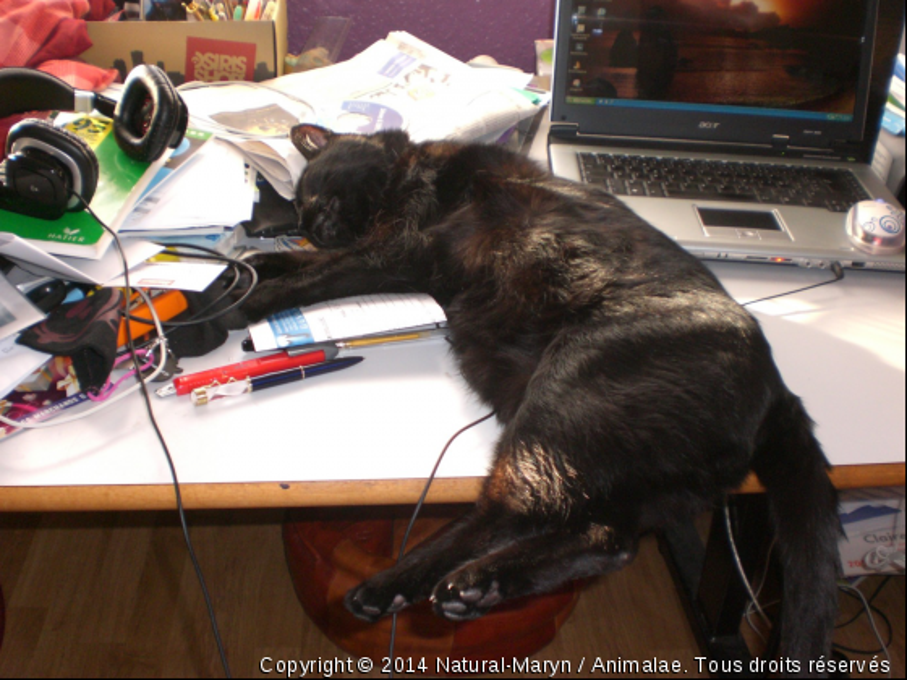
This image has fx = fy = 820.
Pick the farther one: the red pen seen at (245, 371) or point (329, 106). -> Point (329, 106).
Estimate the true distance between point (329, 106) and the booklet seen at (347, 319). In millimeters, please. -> 390 mm.
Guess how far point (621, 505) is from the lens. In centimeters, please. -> 60 cm.
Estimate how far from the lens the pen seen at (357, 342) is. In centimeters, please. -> 66 cm.
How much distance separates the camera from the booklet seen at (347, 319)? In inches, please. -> 27 in.
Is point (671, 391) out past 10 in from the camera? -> Yes.
